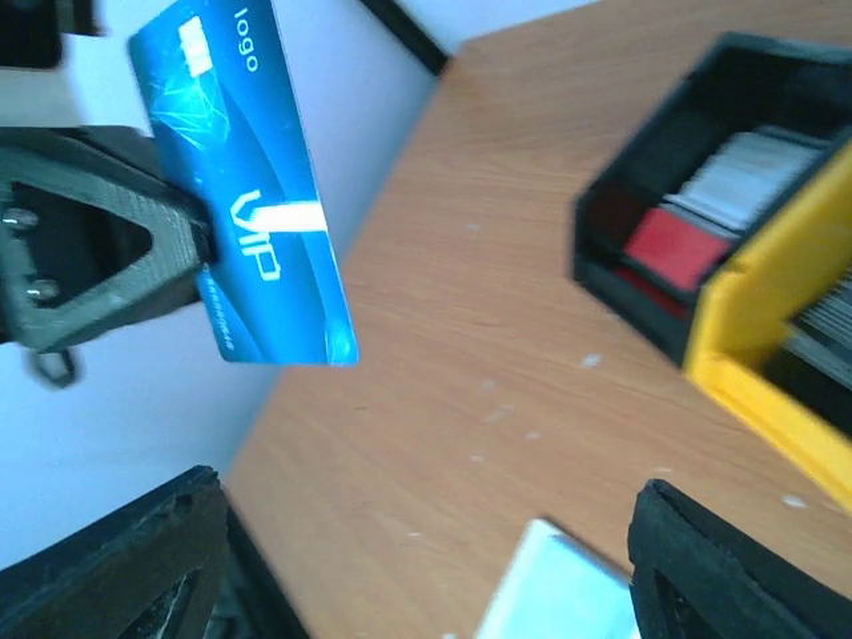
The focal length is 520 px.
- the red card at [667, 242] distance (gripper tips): 32 cm.
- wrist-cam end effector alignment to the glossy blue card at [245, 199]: Left: 4 cm, then up: 4 cm.
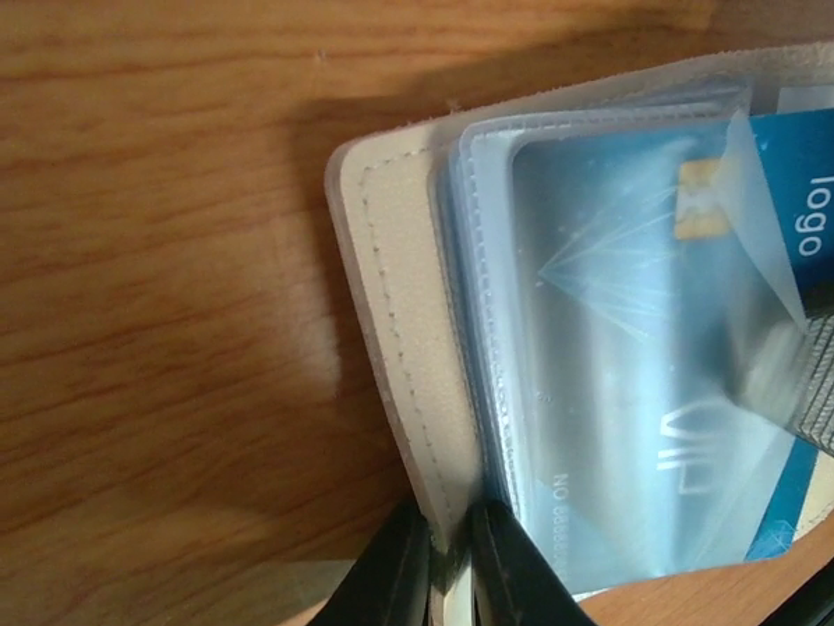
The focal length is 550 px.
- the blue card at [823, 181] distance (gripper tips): 8 cm.
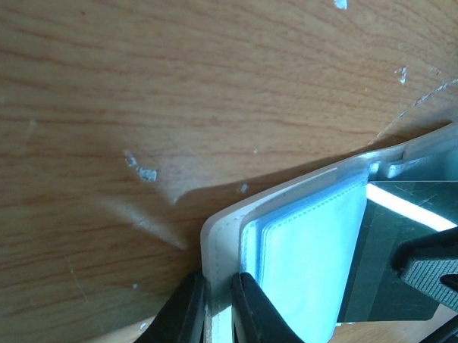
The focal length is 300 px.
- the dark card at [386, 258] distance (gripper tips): 9 cm.
